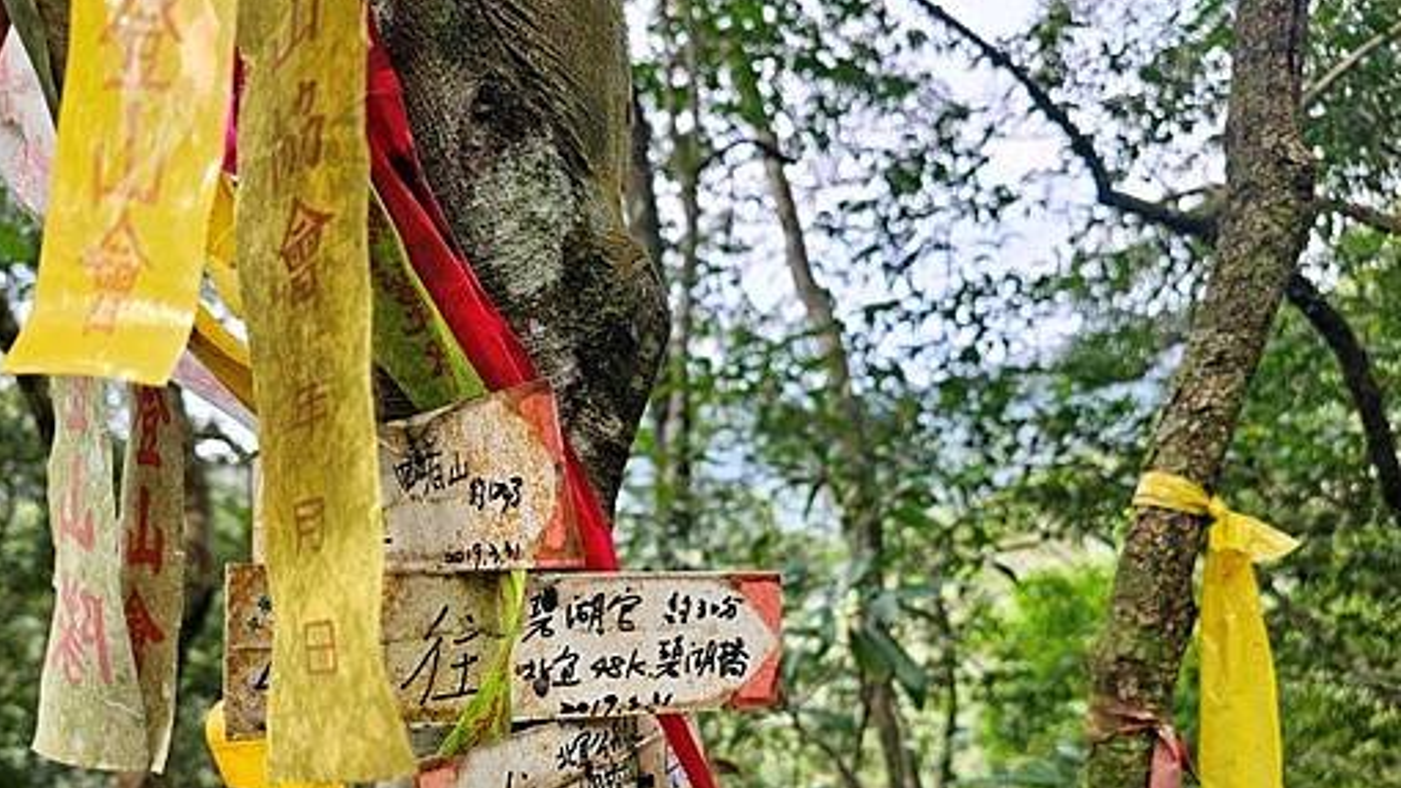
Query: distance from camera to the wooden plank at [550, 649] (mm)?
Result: ~1058 millimetres
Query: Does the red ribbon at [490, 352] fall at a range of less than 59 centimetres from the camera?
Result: no
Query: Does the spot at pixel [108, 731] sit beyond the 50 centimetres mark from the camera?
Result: yes
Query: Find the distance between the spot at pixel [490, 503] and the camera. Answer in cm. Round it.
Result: ~101 centimetres
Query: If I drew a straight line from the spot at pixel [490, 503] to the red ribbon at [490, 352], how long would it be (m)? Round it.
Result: ~0.08 metres
